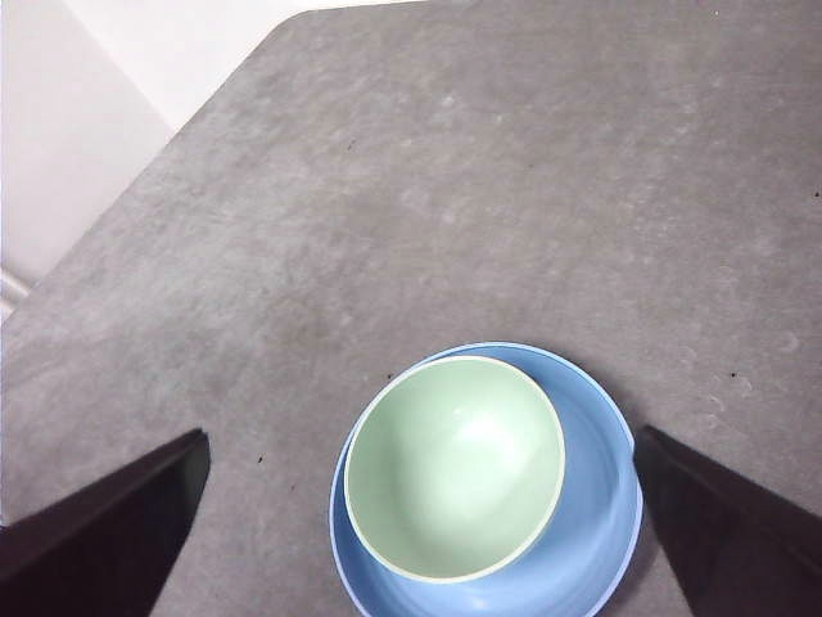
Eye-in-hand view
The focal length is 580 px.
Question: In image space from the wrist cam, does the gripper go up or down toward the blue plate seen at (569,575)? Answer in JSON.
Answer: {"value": "down"}

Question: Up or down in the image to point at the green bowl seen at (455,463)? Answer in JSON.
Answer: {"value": "down"}

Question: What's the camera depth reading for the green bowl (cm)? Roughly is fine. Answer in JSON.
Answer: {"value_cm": 40}

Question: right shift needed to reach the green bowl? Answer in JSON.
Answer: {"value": true}

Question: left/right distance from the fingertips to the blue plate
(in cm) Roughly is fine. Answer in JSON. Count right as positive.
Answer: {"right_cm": 8}

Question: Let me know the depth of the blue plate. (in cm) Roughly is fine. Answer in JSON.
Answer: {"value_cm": 33}

